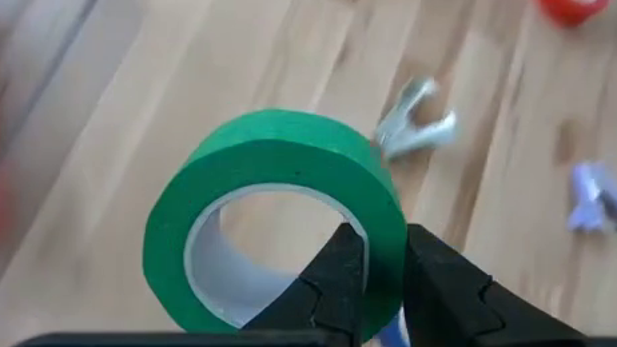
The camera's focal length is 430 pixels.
**Question:** Which would the camera see as farther away: pixel (x=206, y=30) or pixel (x=306, y=308)?
**Answer:** Pixel (x=206, y=30).

**Question:** camera to the green tape roll @ (x=273, y=219) distance pls
**Answer:** Roughly 27.0 cm.

**Question:** What's the range from the camera to pixel (x=366, y=47)?
**Answer:** Roughly 30.9 cm.

**Question:** What is the direct line distance between pixel (x=306, y=308) and the green tape roll @ (x=273, y=219)?
**Answer:** Roughly 20.7 cm.

**Question:** Please tell me the depth of pixel (x=494, y=192) as seen from the camera.
**Answer:** Roughly 30.9 cm.

**Question:** Depth reading at pixel (x=106, y=212)?
**Answer:** Roughly 25.1 cm.

**Question:** So is pixel (x=476, y=312) further from the camera than 3 cm, would you say?
**Answer:** Yes.

**Question:** Depth of pixel (x=565, y=187) from the viewer?
**Answer:** Roughly 32.3 cm.

